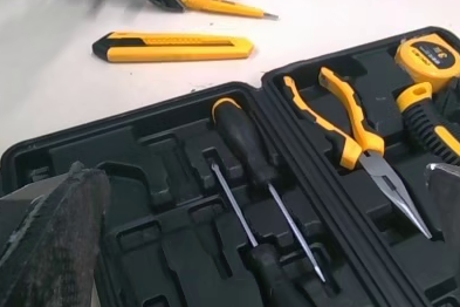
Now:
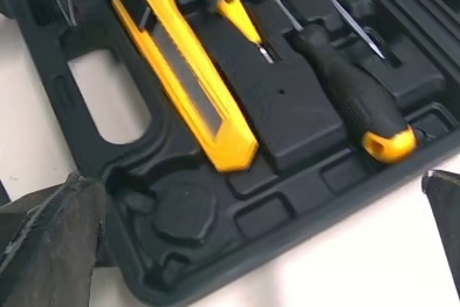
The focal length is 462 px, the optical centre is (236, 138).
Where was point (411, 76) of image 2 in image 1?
[347, 305]
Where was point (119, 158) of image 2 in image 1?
out of view
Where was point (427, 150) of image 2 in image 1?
out of view
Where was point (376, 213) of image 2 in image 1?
out of view
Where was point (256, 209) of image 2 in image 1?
out of view
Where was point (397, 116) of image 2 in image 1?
out of view
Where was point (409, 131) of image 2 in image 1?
out of view
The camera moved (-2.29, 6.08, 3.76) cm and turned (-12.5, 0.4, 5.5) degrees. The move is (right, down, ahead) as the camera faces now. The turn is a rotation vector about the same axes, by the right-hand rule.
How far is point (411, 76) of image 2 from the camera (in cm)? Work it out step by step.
Match in image 1: (347, 305)
Lens distortion: small
Without the rotation = (347, 305) rotated by (12.5, -0.4, -5.5) degrees = (348, 187)
Shift in y = 187 - 76 = 111 px
Pixels from centre = 187 - 138 = 49 px
Depth = (focal length · move down - pixels from centre · move ahead) / shift = (462 · 6.08 - 49 · 3.76) / 111 = (2808.96 - 184.24) / 111 = 2624.72 / 111 = 23.6 cm
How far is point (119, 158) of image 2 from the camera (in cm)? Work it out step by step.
Match in image 1: out of view, so can't triangulate
Depth ≈ 20.9 cm
